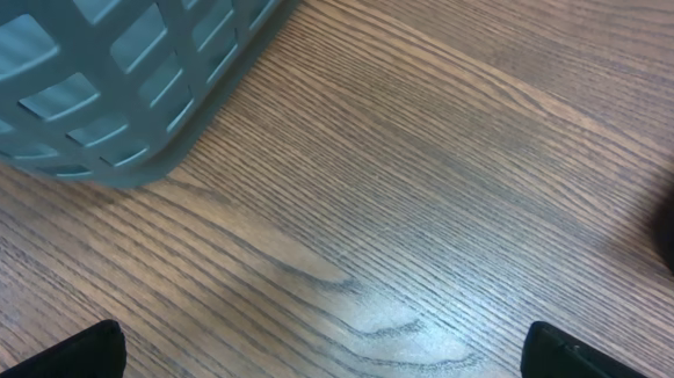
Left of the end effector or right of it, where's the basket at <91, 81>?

left

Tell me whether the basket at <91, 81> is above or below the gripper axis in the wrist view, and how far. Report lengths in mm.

up 57

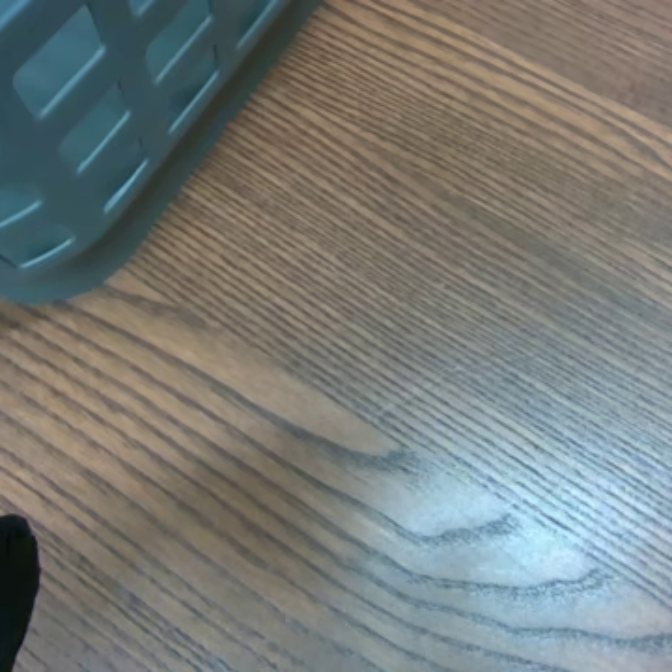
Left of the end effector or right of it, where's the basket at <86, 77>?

left

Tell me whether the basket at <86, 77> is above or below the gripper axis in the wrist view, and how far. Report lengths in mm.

up 66

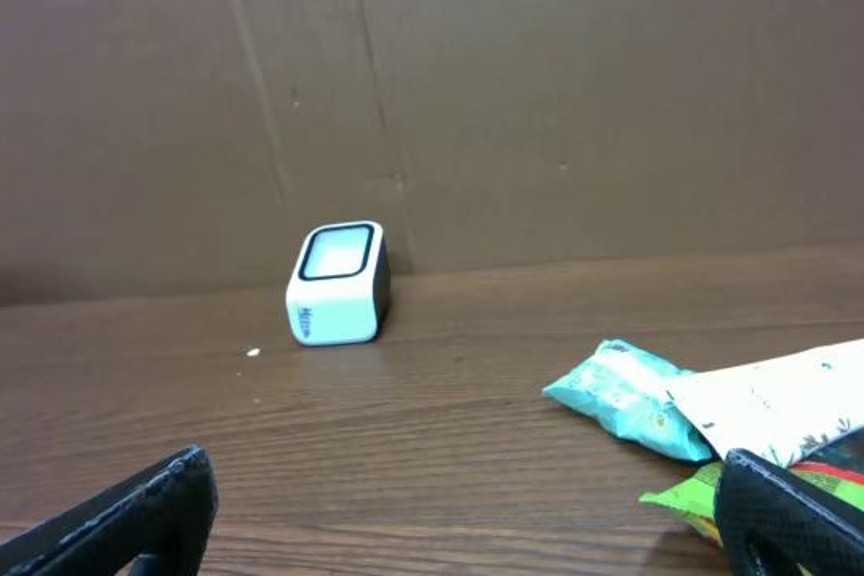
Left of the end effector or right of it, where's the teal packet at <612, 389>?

right

